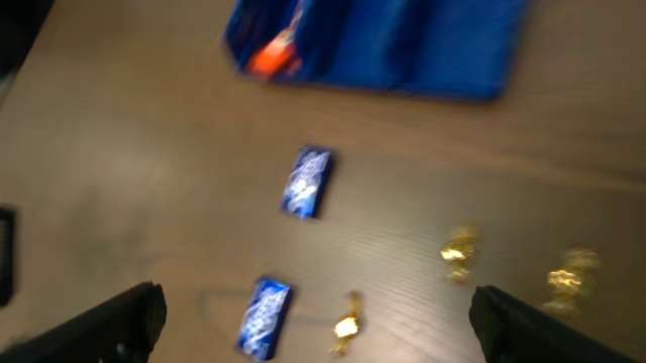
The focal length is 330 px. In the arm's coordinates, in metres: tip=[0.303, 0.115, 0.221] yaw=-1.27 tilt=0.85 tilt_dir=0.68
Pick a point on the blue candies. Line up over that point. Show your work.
Blue candies: pixel (261, 317)
Spot straight below the gripper: (419, 282)
Error right in the picture ≈ -0.154 m
Error up in the picture ≈ -0.038 m
Picture right, in the arm's axes = (cos(yaw), sin(yaw)) = (cos(-1.27), sin(-1.27)) = (0.296, -0.955)
Picture up, in the arm's axes = (-sin(yaw), cos(yaw)) = (0.955, 0.296)
Move = error right · picture right + error up · picture up = -0.154 · (0.296, -0.955) + (-0.038) · (0.955, 0.296) = (-0.082, 0.136) m
New position = tip + move = (0.303, 0.115) + (-0.082, 0.136) = (0.221, 0.251) m
Length of the move = √((-0.082)² + 0.136²) = 0.159 m
Lined up before the move (within 0.02 m)? 0.159 ≥ 0.02, so no
